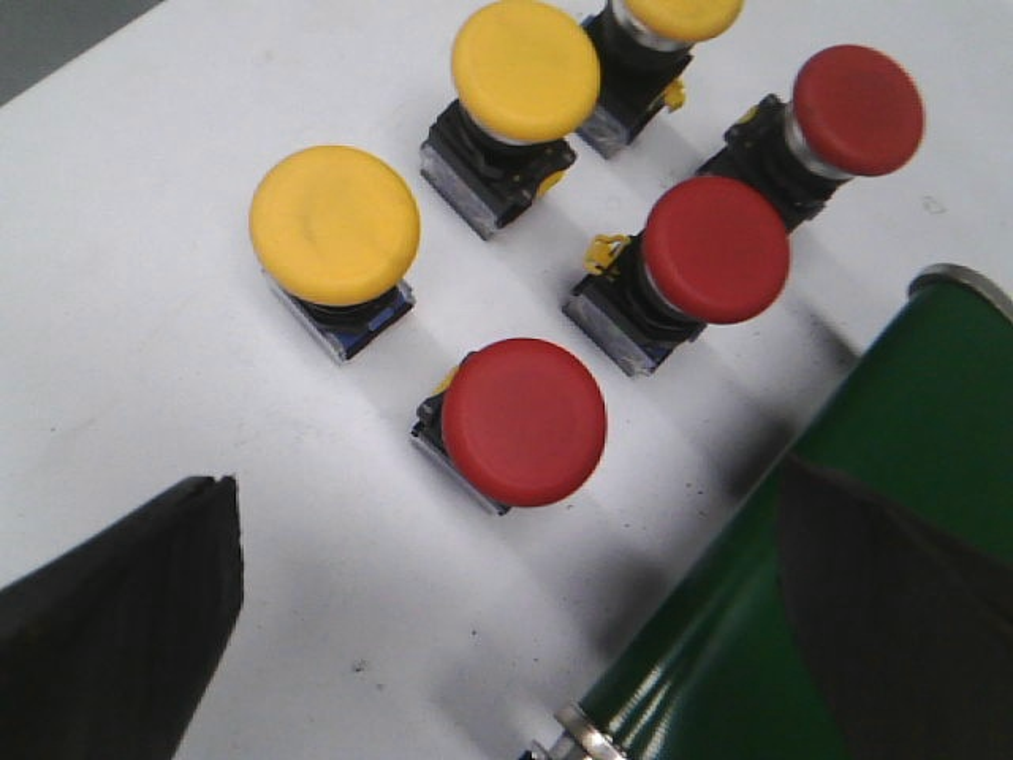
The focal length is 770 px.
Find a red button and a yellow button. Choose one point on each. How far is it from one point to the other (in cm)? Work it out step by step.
Red button: pixel (523, 404), depth: about 17.5 cm
Yellow button: pixel (336, 225), depth: about 17.5 cm
Difference in the image plane: about 5.8 cm
Depth difference = 17.5 - 17.5 = 0.0 cm
Total distance = sqrt(difference in the image plane^2 + depth difference^2) = sqrt(5.8^2 + 0.0^2) = 5.8 cm
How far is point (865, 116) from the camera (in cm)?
20.9
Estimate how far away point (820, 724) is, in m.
0.17
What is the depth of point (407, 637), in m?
0.23
